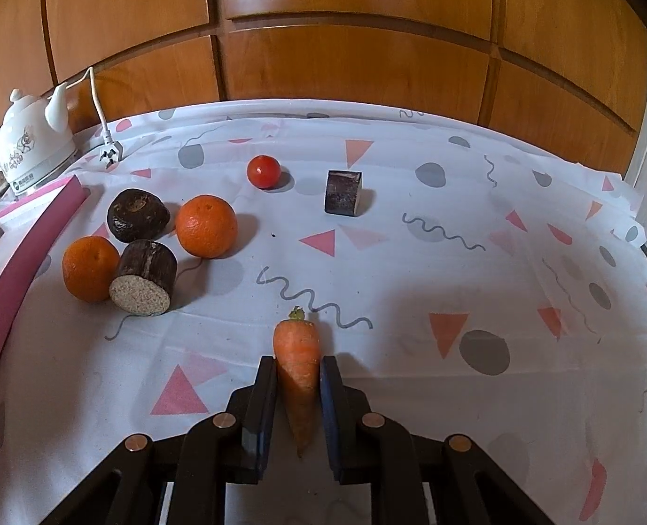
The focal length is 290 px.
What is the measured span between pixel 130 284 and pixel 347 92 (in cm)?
37.0

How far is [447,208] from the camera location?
22.8cm

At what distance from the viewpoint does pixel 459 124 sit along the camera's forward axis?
0.34 m

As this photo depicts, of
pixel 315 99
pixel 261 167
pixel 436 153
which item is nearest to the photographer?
pixel 261 167

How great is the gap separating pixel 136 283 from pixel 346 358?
0.11m

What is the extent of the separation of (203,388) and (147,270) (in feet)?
0.21

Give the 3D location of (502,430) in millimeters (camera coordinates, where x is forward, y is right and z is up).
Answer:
(100, 87, -75)

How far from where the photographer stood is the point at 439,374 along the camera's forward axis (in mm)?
123

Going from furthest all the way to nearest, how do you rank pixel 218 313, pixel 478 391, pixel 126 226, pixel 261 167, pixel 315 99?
pixel 315 99 > pixel 261 167 > pixel 126 226 > pixel 218 313 > pixel 478 391

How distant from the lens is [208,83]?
0.35 meters

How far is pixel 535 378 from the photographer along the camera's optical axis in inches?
4.66

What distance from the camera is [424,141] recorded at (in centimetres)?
31.7

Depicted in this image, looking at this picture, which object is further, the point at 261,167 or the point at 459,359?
the point at 261,167

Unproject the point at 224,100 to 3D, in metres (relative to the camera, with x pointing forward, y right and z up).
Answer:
(0.378, -0.144, 0.254)

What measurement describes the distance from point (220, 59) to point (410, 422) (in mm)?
473

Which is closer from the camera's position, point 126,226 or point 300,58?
point 126,226

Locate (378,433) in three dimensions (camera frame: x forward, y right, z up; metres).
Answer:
(0.071, 0.017, -0.048)

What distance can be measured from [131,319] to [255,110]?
1.063ft

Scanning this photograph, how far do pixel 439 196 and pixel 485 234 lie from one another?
0.05m

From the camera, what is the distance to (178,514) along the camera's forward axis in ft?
0.12

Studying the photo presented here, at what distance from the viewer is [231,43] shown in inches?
12.34

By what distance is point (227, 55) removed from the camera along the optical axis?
12.89 inches

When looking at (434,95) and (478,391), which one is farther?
(434,95)
